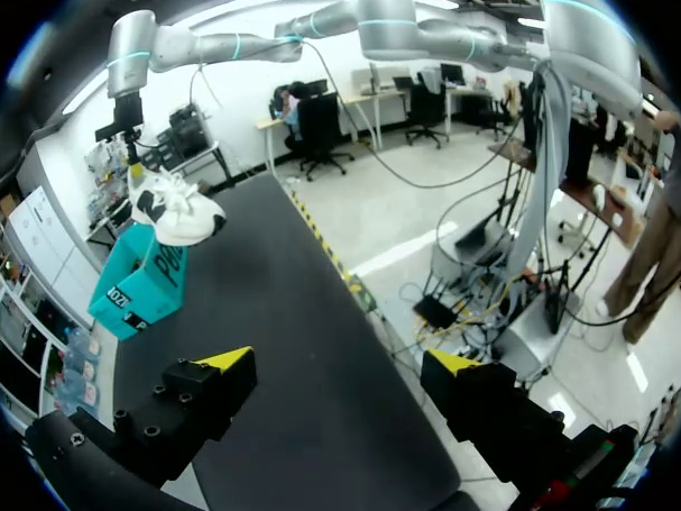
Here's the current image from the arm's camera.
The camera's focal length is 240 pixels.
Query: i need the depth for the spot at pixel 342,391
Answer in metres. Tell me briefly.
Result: It's roughly 0.32 m from the lens.
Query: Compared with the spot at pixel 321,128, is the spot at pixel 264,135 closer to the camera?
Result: No
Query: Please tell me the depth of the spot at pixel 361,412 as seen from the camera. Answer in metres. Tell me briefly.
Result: Roughly 0.29 m.
